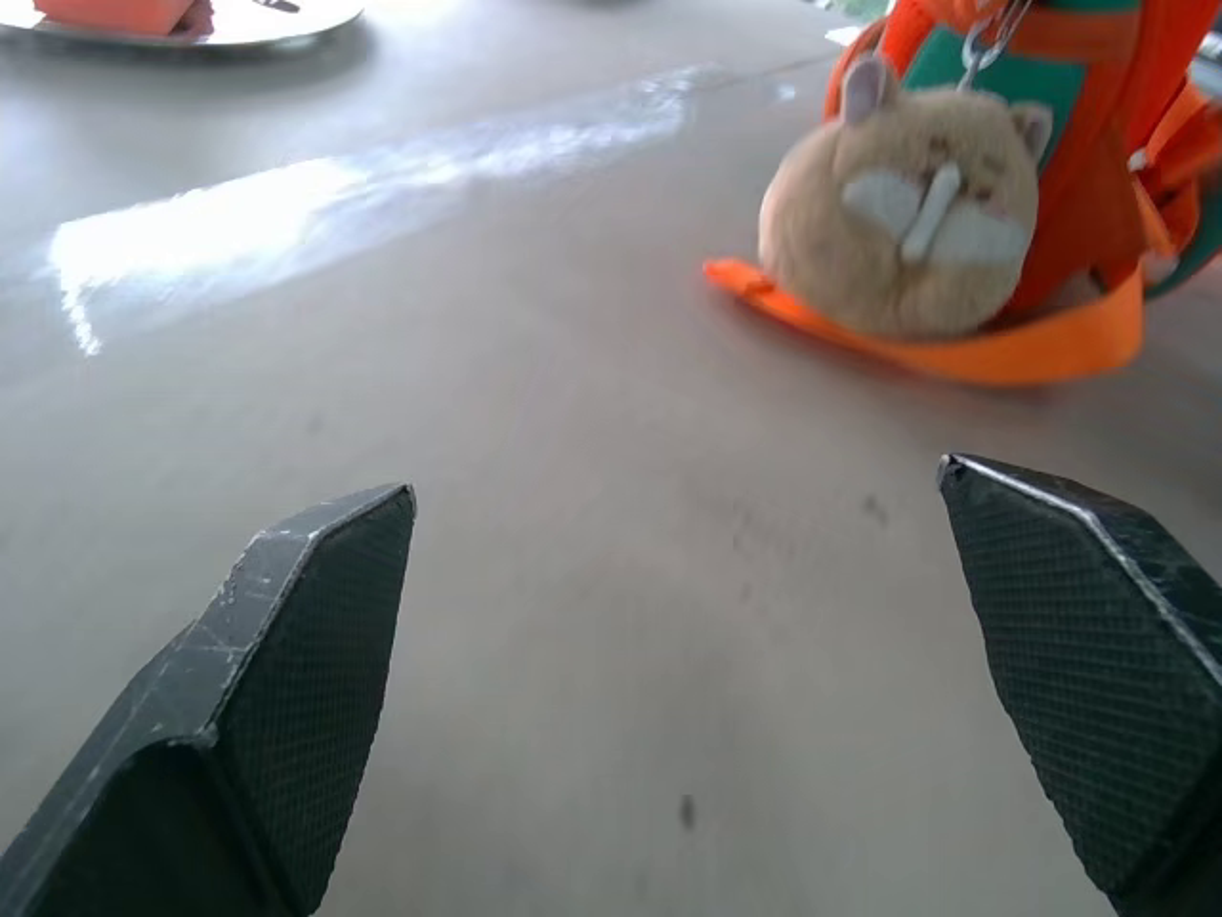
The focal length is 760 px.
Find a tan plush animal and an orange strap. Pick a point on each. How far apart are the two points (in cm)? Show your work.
Tan plush animal: pixel (898, 220), depth ≈ 21.2 cm
Orange strap: pixel (1093, 339), depth ≈ 23.1 cm
Difference across the image ≈ 7.4 cm
Depth difference = 23.1 - 21.2 = 1.9 cm
Distance = √(difference across the image² + depth difference²) = √(7.4² + 1.9²) = 7.6 cm
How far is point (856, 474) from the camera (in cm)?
20.5
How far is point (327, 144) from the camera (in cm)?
28.8
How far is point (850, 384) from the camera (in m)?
0.237
